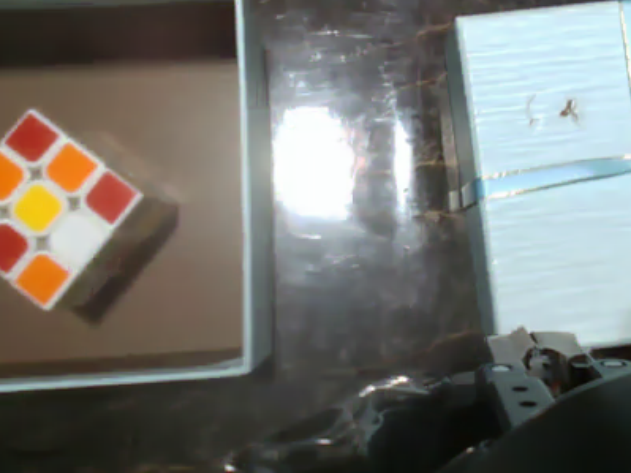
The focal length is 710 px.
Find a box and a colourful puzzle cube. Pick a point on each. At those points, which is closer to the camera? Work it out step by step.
Box: at (630, 149), depth ≈ 30.5 cm
Colourful puzzle cube: at (51, 214), depth ≈ 27.3 cm
Comparison: 27.3 < 30.5
Closer to the camera: colourful puzzle cube
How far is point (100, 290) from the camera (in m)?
0.32
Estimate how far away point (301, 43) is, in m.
0.34
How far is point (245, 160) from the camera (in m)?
0.27
